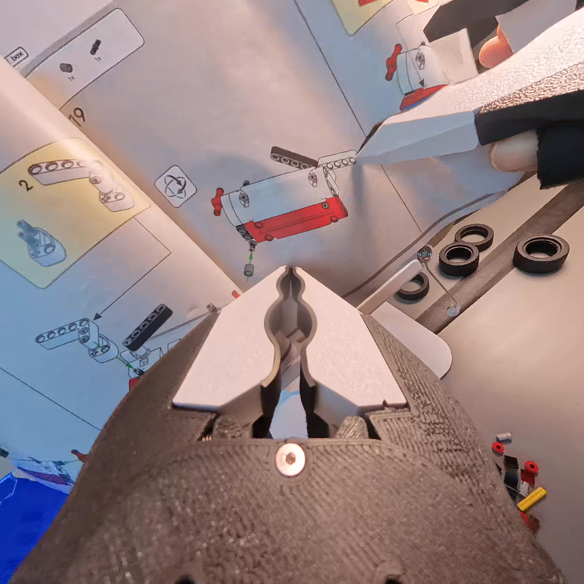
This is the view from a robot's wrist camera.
Depth estimate for the open instruction booklet located at column 221, row 110, please. Measure in cm. Format: JSON
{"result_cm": 12.3}
Does the point at column 234, row 248 appear deeper in the image than the point at column 529, row 341? Format: JSON
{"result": false}
From the camera's point of view, is the point at column 47, row 215 more than 6.8 cm away? Format: JSON
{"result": true}
depth from camera for the point at column 358, row 15
Measure in cm. Format: JSON
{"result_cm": 12.8}
